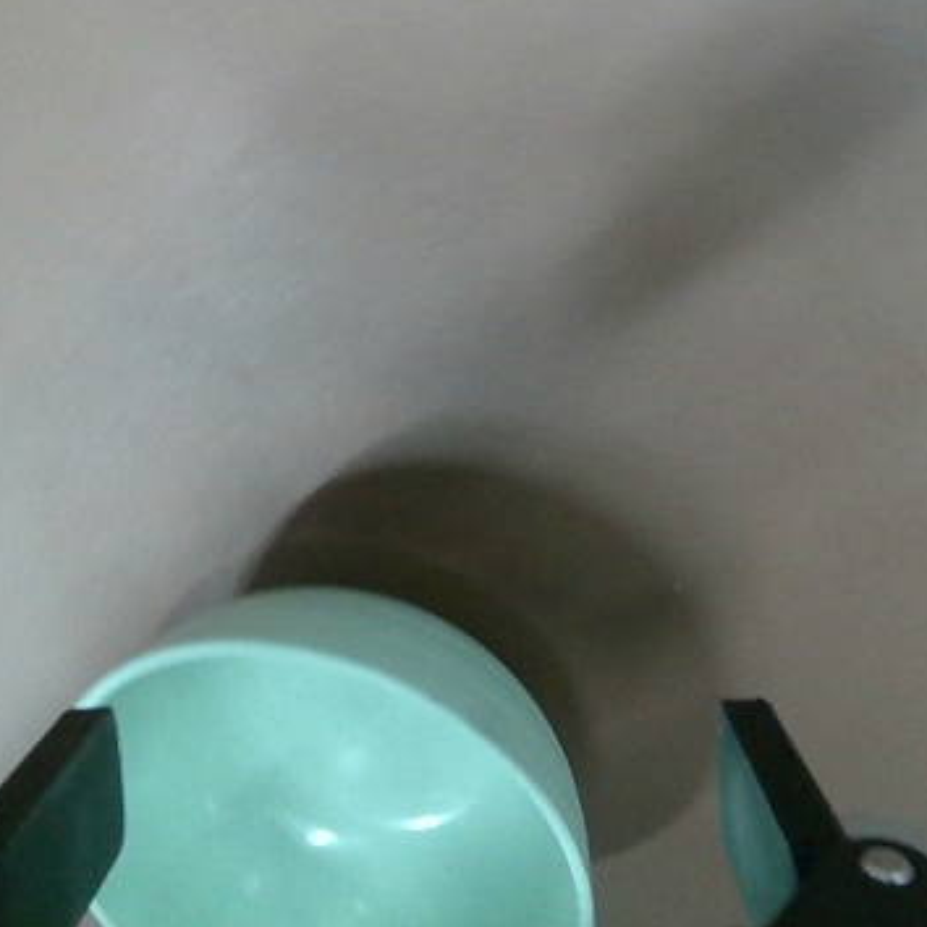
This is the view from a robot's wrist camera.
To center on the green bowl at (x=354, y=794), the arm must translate left.
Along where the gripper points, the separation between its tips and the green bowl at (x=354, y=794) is 4.0 in.
